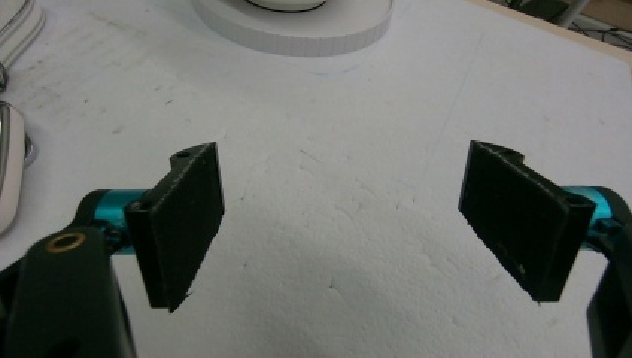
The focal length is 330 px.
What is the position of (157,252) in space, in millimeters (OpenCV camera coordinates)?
(-34, 16, 70)

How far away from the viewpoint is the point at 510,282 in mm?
146

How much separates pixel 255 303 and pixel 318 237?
39 mm

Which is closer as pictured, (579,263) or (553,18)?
(579,263)

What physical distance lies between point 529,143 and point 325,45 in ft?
0.490

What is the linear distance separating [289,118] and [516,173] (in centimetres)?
13.2

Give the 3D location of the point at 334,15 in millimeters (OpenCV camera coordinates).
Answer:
(14, -123, 244)

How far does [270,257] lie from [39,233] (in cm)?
9.7

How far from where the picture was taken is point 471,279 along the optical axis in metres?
0.145

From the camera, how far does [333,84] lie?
216 mm

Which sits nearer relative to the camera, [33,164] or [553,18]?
[33,164]

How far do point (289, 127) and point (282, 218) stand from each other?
6.0 cm

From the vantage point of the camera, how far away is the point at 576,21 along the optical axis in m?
1.681

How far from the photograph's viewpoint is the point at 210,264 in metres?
0.135

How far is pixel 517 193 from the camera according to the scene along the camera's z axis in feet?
0.274

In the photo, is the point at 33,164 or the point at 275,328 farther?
the point at 33,164

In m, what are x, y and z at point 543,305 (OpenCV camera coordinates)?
(0.100, 0.056, 0.142)

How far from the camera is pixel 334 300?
13.3 cm

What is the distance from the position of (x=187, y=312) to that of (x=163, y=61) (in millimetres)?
161

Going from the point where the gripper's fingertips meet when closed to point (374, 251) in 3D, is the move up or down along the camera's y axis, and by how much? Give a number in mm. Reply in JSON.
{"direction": "down", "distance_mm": 27}

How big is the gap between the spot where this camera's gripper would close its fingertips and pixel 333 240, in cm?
4.2

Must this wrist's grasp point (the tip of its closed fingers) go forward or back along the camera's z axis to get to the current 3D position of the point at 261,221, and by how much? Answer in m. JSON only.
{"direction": "forward", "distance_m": 0.038}

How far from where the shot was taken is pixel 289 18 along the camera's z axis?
233mm

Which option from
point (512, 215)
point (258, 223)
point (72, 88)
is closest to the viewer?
point (512, 215)

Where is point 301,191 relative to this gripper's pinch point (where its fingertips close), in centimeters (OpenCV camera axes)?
(-1.6, 0.0, 5.0)

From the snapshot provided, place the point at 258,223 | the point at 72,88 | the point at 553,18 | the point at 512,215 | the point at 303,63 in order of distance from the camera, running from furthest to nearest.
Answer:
the point at 553,18
the point at 303,63
the point at 72,88
the point at 258,223
the point at 512,215

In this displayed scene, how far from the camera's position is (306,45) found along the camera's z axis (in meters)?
0.225
